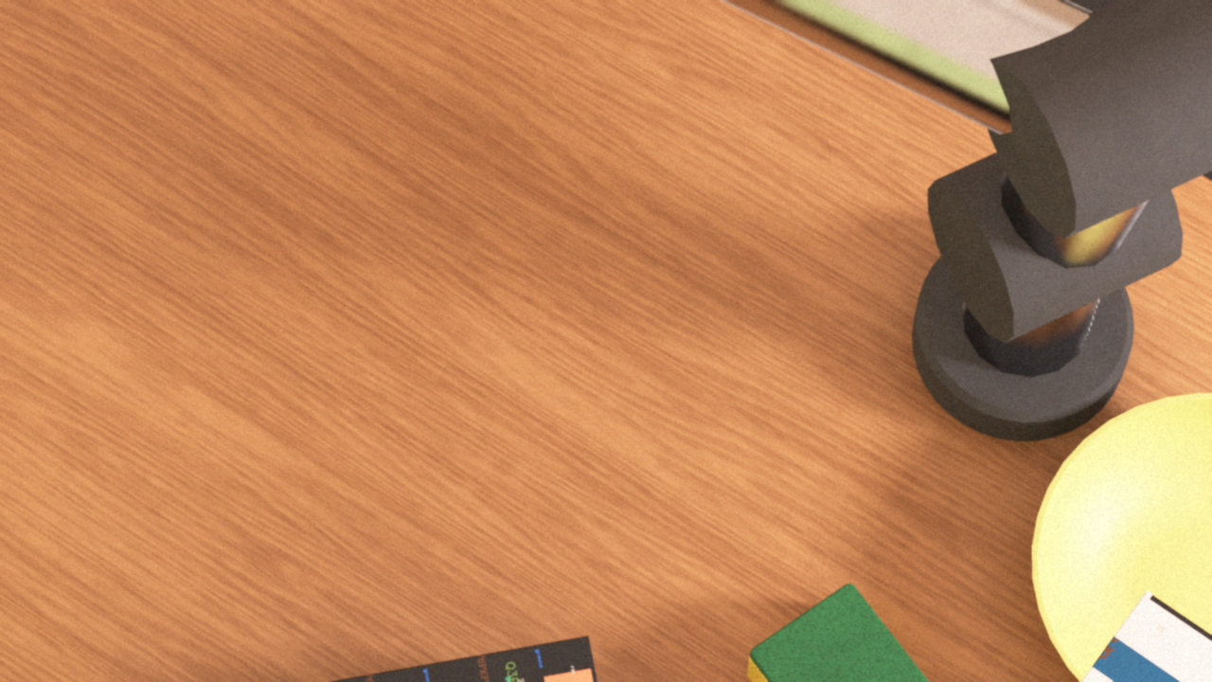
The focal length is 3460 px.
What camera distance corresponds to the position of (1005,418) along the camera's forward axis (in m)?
1.790

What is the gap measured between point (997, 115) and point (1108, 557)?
1.092 ft

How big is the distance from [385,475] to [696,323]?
185 mm

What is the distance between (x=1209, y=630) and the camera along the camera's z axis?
1774mm

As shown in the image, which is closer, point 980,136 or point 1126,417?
point 1126,417

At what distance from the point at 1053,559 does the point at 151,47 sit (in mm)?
569

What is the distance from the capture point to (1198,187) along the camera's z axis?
6.159 ft

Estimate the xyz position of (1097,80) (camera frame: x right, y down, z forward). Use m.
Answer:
(0.214, -0.113, 1.505)

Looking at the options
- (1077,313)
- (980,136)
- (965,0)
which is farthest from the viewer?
(980,136)

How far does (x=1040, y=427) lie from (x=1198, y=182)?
0.182 metres

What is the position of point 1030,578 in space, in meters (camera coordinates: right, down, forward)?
(0.220, 0.123, 1.789)

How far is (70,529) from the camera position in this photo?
1.797 meters

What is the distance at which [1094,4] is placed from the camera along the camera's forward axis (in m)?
2.972

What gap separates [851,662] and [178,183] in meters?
0.455

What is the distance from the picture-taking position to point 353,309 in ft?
6.059

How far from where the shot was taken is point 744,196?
73.77 inches

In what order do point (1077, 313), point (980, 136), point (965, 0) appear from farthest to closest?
point (980, 136) → point (1077, 313) → point (965, 0)

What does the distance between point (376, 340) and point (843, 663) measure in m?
0.310

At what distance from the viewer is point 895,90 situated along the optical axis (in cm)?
190.0

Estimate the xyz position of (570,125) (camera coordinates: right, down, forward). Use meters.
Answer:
(-0.019, -0.118, 1.890)

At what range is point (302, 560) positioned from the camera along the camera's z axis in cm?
179.1

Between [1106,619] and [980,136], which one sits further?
[980,136]
